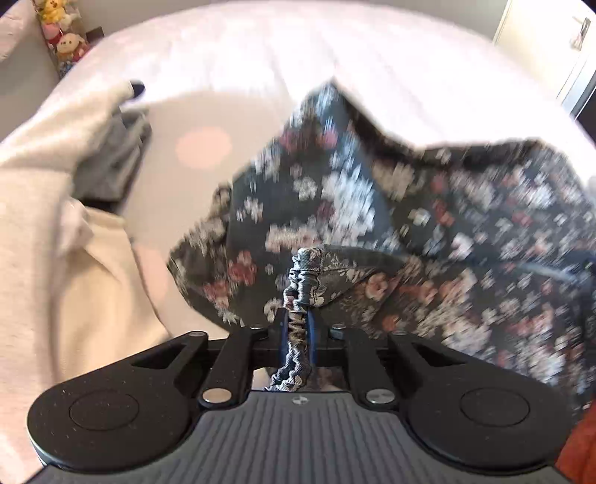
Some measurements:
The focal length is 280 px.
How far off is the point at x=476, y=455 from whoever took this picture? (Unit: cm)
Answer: 3.4
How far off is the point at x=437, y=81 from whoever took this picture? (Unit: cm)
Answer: 40.6
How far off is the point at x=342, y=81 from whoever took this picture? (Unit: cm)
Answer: 36.4
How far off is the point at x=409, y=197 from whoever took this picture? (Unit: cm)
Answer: 26.9
